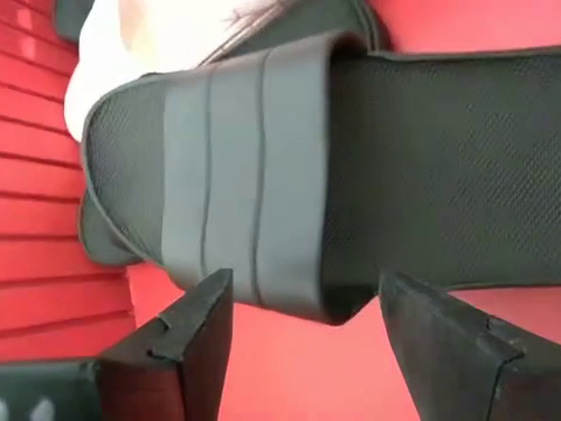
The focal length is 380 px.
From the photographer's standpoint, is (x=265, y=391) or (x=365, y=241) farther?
(x=265, y=391)

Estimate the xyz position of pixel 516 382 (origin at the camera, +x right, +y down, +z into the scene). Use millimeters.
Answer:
(34, 25, 54)

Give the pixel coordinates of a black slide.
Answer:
(246, 176)

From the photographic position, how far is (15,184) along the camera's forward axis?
0.271m

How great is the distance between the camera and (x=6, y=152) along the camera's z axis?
27.2cm

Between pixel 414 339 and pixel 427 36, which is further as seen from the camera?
pixel 427 36

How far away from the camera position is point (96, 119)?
8.58 inches

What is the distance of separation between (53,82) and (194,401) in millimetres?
349

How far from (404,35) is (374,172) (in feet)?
0.293

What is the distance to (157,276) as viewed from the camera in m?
0.300

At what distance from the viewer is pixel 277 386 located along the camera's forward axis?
0.228 m

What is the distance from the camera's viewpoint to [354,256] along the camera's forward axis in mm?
157

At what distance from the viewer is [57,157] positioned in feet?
1.008

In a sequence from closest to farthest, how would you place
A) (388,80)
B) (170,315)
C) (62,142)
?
(170,315), (388,80), (62,142)

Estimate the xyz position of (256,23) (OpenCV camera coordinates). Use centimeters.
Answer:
(-1.4, -10.9, 22.1)

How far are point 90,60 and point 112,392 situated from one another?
310mm

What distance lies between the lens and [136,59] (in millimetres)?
260
